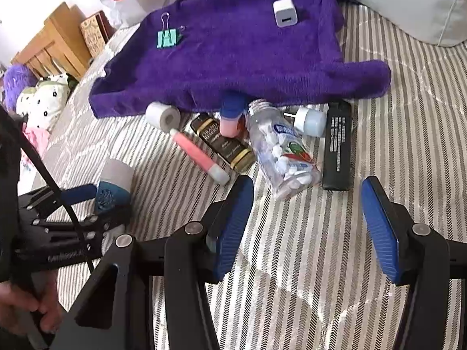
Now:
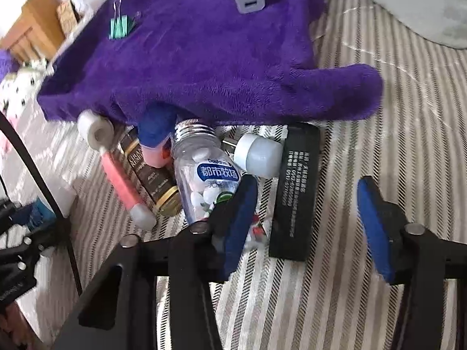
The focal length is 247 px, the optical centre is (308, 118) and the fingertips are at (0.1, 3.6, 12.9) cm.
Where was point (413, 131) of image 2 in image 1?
[414, 105]
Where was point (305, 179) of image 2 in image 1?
[344, 134]
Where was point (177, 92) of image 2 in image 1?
[248, 82]
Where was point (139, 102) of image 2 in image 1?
[213, 90]
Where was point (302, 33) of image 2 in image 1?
[334, 40]
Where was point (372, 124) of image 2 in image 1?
[385, 100]
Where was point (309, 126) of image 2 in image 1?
[343, 101]
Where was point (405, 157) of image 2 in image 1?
[410, 122]
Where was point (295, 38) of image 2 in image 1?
[329, 43]
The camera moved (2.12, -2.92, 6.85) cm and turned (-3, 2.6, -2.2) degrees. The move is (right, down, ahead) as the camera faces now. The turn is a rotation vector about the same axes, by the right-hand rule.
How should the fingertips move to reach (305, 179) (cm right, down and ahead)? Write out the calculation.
In image 1: (344, 134)
Lens distortion: small
Without the rotation = (344, 134) rotated by (3, -2.6, 2.2) degrees = (332, 122)
Disparity in y = 122 - 179 = -57 px
Pixels from centre = 122 - 118 = 4 px
Depth = (focal length * move down - pixels from centre * move ahead) / disparity = (247 * (-2.92) - 4 * 6.85) / (-57) = (-721.24 - 27.4) / (-57) = -748.64 / (-57) = 13.1 cm
Right of the camera = (x - centre x) * depth / focal length = (305 - 308) * 13.1 / 247 = -0.2 cm
Down from the camera = (y - centre y) * depth / focal length = (179 - 118) * 13.1 / 247 = 3.2 cm
Offset = (right, down, depth) - fingertips = (-0.2, 3.2, 13.1) - (0.1, 3.6, 12.9) = (-0.3, -0.4, 0.2) cm
Is that point where the fingertips would close? yes
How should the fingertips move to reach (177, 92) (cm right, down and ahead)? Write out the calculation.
In image 1: (248, 82)
Lens distortion: too large to triangulate
Estimated depth ≈ 13.5 cm
Right of the camera ≈ -8.0 cm
Down from the camera ≈ -1.6 cm
Offset = (right, down, depth) - fingertips = (-8.0, -1.6, 13.5) - (0.1, 3.6, 12.9) = (-8.1, -5.2, 0.6) cm
Is that point where the fingertips would close? no
